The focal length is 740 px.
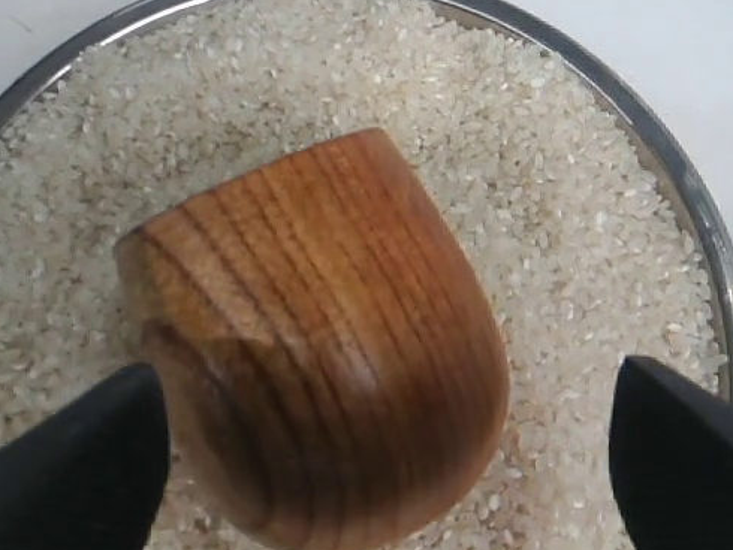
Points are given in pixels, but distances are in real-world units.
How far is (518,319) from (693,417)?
0.334 feet

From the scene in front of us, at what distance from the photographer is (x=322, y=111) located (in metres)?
0.23

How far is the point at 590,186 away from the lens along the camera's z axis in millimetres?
218

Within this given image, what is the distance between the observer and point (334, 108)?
8.90 inches

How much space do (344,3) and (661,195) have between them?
11.4 centimetres

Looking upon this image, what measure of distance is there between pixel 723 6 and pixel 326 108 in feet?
0.53

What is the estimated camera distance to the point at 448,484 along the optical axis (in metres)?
0.15

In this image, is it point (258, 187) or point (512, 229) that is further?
point (512, 229)

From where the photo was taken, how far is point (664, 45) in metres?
0.27

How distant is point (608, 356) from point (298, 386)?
10.0 cm

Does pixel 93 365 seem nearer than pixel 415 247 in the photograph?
No

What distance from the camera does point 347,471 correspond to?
13.8 cm

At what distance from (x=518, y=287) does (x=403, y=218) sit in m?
0.07

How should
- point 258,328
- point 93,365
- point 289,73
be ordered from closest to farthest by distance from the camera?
point 258,328 → point 93,365 → point 289,73

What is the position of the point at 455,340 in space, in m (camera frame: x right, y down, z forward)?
(0.018, 0.013, 0.146)

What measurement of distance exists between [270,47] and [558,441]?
0.466ft

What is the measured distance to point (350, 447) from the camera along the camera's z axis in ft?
0.45

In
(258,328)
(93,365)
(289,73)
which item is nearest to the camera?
(258,328)

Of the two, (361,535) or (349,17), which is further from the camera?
(349,17)

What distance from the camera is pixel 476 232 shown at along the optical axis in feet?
0.69

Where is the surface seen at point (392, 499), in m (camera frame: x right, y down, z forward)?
(0.005, 0.043, 0.143)

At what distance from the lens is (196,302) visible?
13.9cm

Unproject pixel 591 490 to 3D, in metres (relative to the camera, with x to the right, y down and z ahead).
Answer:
(0.057, 0.055, 0.189)
